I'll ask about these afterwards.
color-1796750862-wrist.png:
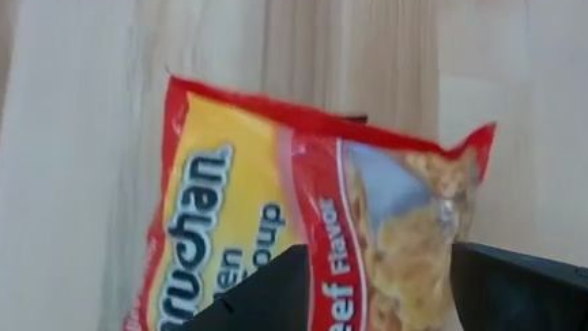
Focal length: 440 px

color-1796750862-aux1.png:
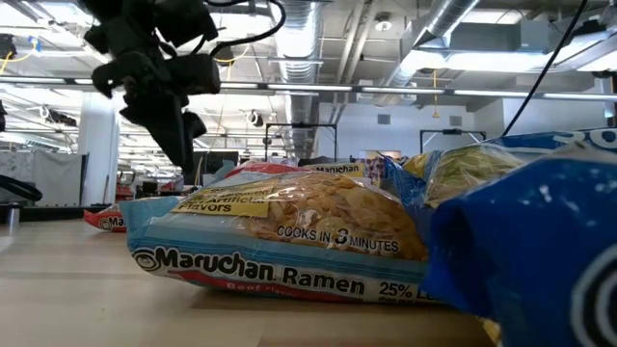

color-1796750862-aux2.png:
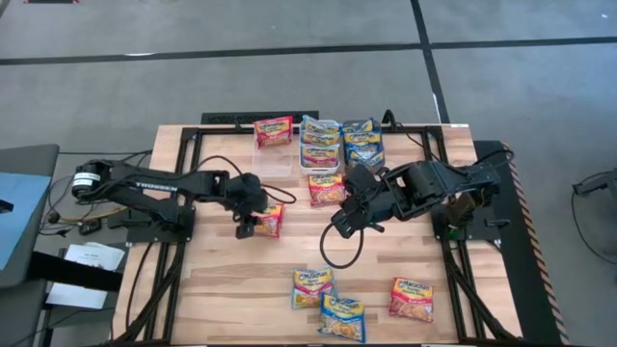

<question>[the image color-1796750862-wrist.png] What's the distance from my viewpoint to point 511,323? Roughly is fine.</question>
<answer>3 inches.</answer>
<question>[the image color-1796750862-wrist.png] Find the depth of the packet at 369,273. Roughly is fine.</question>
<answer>5 inches.</answer>
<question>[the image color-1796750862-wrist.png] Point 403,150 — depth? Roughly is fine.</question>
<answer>6 inches.</answer>
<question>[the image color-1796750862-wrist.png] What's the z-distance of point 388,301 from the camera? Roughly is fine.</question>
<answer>5 inches.</answer>
